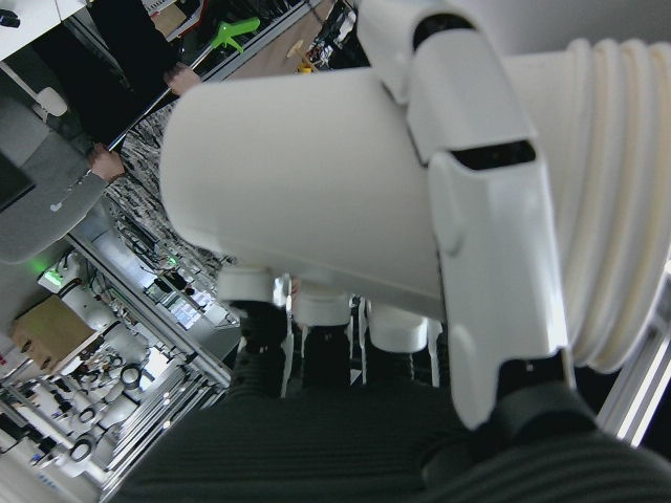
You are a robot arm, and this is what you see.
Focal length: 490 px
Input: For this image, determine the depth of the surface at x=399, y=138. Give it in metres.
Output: 0.110 m
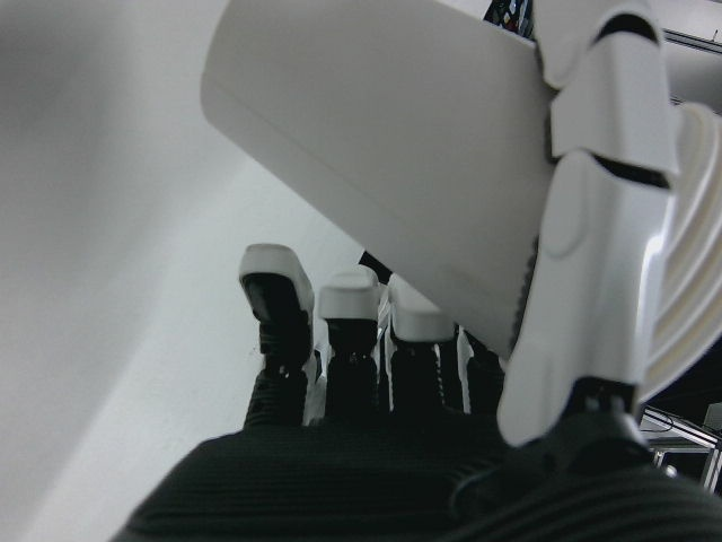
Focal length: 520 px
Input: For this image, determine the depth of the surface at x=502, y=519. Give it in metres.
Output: 0.070 m
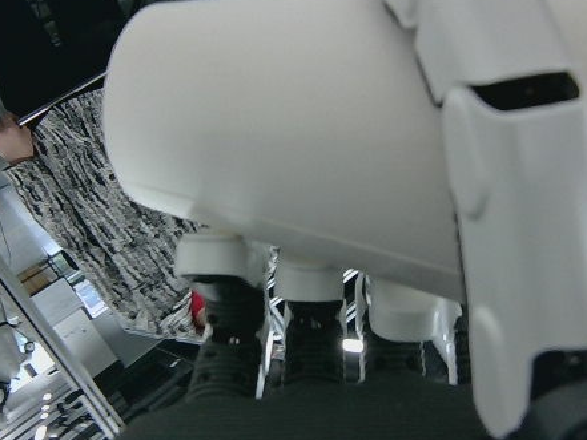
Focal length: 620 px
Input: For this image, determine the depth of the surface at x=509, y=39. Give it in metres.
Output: 0.079 m
